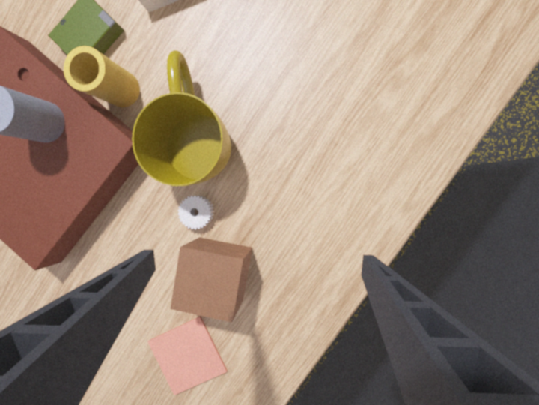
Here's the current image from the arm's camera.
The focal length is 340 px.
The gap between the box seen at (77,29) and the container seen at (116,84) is 1.9 cm.
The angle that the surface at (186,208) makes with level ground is 1 degree.
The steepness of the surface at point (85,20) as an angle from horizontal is 0 degrees.
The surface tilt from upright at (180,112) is 8 degrees.
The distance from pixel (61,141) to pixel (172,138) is 9.1 cm.
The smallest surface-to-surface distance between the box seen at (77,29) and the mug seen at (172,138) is 7.0 cm.
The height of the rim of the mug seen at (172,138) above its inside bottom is 5.3 cm.
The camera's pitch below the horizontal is 84 degrees.
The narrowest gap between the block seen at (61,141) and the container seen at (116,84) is 0.7 cm.
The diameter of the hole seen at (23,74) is 1.1 cm.
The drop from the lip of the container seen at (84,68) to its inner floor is 5.4 cm.
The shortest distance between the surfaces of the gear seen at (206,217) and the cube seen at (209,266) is 0.9 cm.
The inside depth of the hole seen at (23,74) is 0.4 cm.
